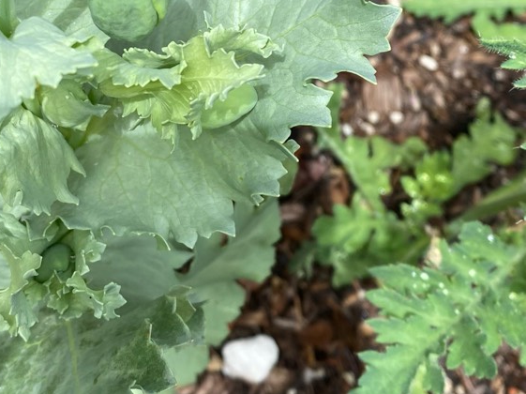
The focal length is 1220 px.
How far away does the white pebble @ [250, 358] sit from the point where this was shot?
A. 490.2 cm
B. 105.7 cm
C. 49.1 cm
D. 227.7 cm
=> C.
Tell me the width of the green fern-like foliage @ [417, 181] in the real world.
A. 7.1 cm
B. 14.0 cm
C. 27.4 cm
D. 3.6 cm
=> A.
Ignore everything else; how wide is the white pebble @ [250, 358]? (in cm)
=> 2.4 cm
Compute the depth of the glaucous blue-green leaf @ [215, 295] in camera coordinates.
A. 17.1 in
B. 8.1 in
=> A.
